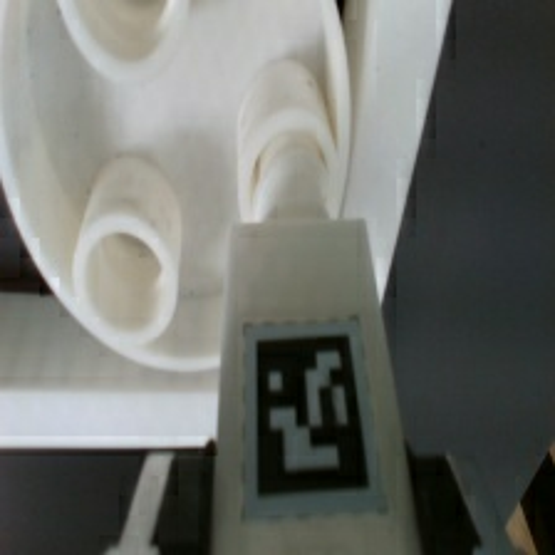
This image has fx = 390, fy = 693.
- Under 6 cm from the camera, the seat at pixel 100,100? Return JSON.
- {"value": false}
- what's the gap in depth from the point at 474,169 to the point at 422,308
(in cm) Roughly is fine. Return JSON.
- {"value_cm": 3}
- how far the point at 474,169 from the seat at pixel 100,100
(in cm) Roughly is fine. Return JSON.
- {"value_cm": 14}
- I'm trying to tell which is farther from the camera, the point at 167,135 or the point at 48,429. Return JSON.
- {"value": "point at 48,429"}
- What's the distance to the point at 318,187 from the camera position (cm)? Roughly is fine. Return JSON.
- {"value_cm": 10}
- Depth estimate for the point at 499,308, please. (in cm) Roughly is fine. Return JSON.
- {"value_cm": 20}
- Work out how far the point at 38,125 is from the camera's viewpoint. (in cm) Roughly is fine. Return JSON.
- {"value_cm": 12}
- What distance is there between the point at 48,429 and the point at 318,187 (cm)? Roughly is fine. Return JSON.
- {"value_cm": 12}
